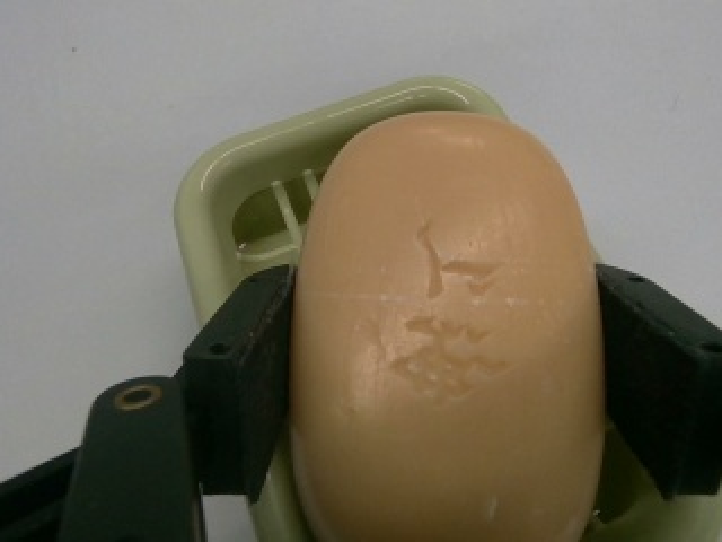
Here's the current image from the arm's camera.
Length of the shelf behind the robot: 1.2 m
Input: which is deeper the pale green soap dish at (238, 204) or the peach-coloured soap bar at (445, 328)
Output: The pale green soap dish
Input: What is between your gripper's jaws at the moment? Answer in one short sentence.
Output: A peach-coloured bar of soap is between my gripper's jaws.
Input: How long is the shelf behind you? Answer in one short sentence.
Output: The shelf behind me is 1.2 m long.
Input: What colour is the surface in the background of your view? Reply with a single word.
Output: White
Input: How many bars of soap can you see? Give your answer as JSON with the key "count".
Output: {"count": 1}
